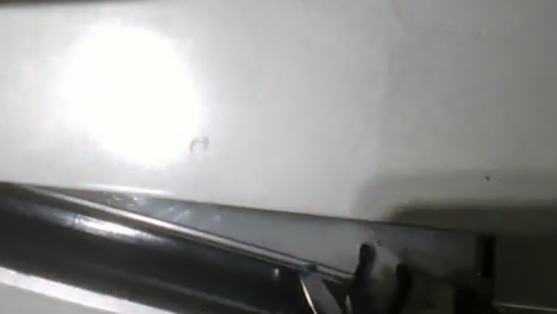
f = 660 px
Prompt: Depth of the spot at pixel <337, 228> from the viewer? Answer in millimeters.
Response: 228 millimeters

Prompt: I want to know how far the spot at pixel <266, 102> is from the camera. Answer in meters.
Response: 0.225 meters

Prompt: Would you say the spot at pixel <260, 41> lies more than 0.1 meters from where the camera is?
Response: Yep

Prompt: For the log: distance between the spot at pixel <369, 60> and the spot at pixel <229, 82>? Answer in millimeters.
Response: 49 millimeters

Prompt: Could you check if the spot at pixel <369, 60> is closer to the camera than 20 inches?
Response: Yep

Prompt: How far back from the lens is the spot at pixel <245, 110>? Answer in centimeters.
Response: 22.4 centimeters

